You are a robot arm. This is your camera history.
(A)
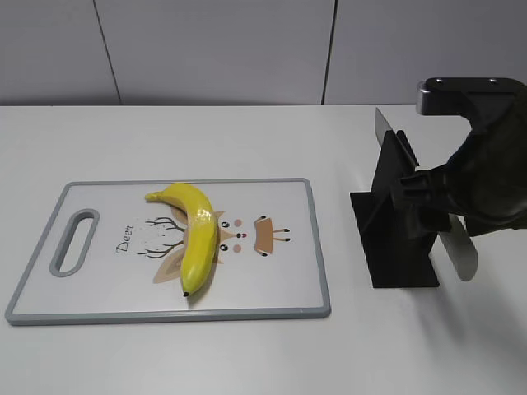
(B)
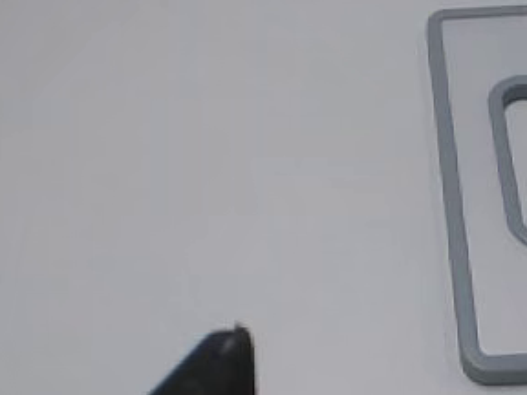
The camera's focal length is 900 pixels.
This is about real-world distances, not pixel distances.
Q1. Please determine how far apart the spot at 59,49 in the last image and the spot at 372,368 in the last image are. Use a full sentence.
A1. The distance from the spot at 59,49 in the last image to the spot at 372,368 in the last image is 279mm.

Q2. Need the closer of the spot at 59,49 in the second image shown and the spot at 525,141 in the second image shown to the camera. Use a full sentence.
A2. Looking at the spot at 59,49 in the second image shown and the spot at 525,141 in the second image shown, the camera sits closer to the spot at 525,141 in the second image shown.

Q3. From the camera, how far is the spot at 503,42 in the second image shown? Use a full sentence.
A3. The picture puts the spot at 503,42 in the second image shown at a depth of 485mm.

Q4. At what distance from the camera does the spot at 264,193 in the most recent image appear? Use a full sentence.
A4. Along the camera's viewing axis, the spot at 264,193 in the most recent image is 448mm out.

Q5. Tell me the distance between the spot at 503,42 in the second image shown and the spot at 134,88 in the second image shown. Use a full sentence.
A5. Measured in 3D, the distance from the spot at 503,42 in the second image shown to the spot at 134,88 in the second image shown is 207mm.

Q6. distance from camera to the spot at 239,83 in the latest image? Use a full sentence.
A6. The spot at 239,83 in the latest image lies at roughly 501mm from the camera.

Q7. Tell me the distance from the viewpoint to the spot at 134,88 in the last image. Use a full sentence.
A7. Measured from the camera, the spot at 134,88 in the last image is 511mm away.

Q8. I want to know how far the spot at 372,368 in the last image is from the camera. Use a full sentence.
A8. The spot at 372,368 in the last image lies at roughly 378mm from the camera.

